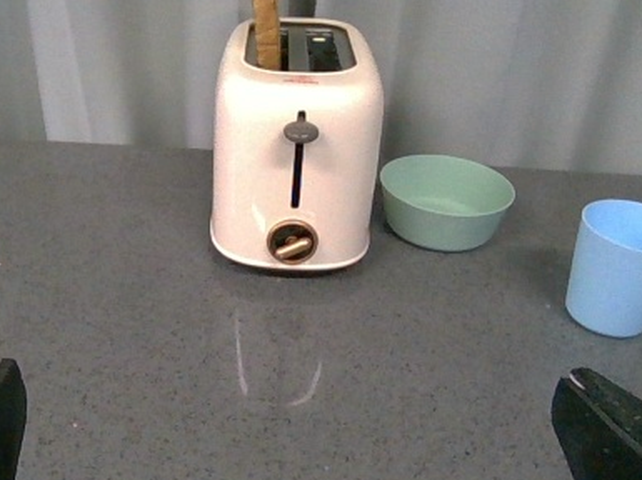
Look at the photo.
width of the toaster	12.5 cm
